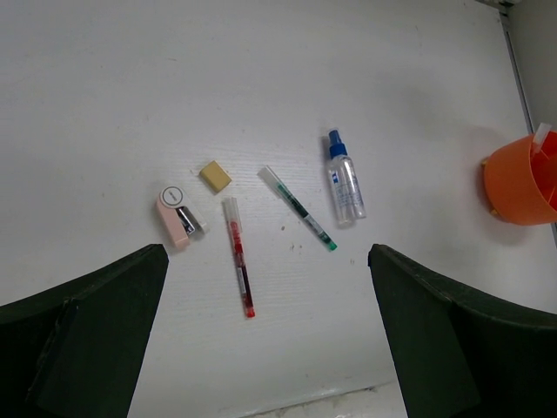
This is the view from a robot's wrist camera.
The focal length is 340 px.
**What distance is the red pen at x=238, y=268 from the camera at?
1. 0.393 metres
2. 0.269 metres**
1

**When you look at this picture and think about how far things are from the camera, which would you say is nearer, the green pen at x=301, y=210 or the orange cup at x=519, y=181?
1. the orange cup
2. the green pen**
2

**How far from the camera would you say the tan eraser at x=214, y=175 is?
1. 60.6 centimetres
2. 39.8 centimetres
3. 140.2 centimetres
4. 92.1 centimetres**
2

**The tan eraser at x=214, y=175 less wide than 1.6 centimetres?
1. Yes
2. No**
2

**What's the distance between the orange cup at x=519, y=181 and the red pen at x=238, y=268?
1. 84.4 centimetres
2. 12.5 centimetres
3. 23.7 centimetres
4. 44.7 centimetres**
4

